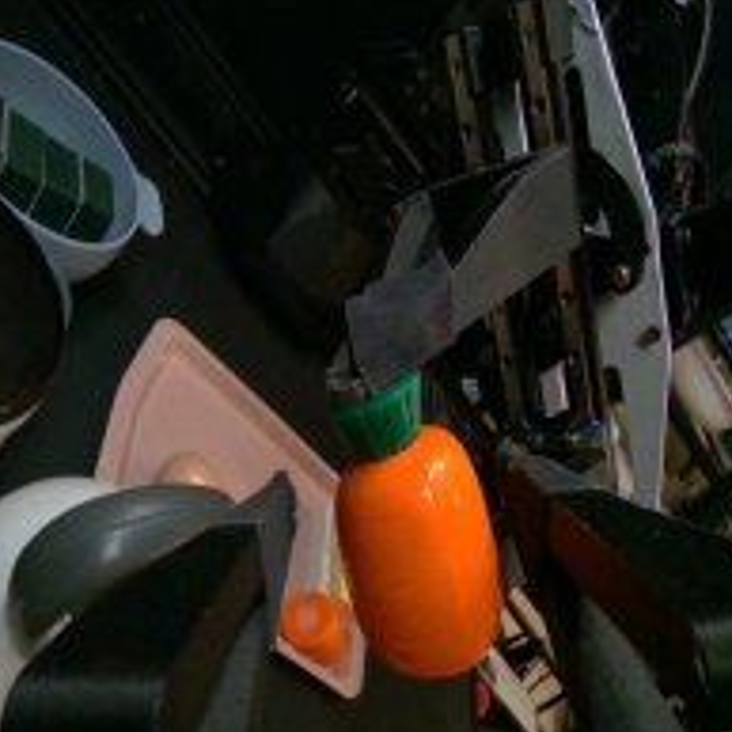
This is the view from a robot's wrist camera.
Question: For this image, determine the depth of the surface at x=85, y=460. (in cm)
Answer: about 33.1 cm

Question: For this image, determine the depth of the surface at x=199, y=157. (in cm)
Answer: about 53.4 cm

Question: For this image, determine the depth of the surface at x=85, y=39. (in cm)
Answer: about 48.6 cm

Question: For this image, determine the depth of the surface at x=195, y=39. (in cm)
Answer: about 58.3 cm

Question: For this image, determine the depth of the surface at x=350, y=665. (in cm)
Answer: about 40.9 cm

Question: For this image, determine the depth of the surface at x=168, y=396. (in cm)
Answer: about 39.9 cm

